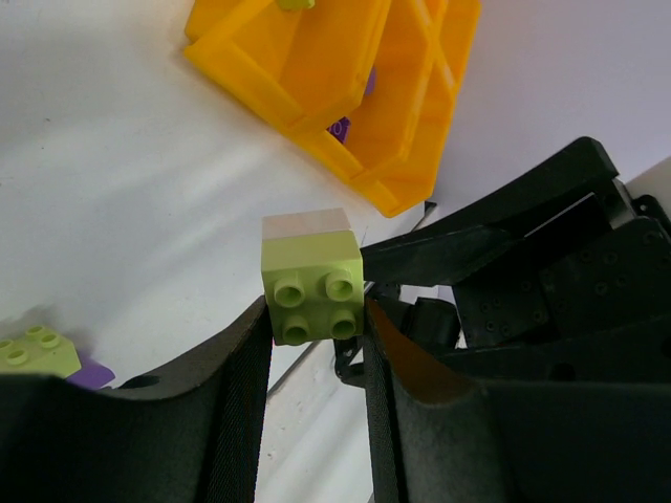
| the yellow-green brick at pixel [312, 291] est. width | 0.030 m. |
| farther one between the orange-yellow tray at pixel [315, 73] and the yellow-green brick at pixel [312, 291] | The orange-yellow tray. |
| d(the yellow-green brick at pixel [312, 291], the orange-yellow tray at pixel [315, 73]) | 0.275 m. |
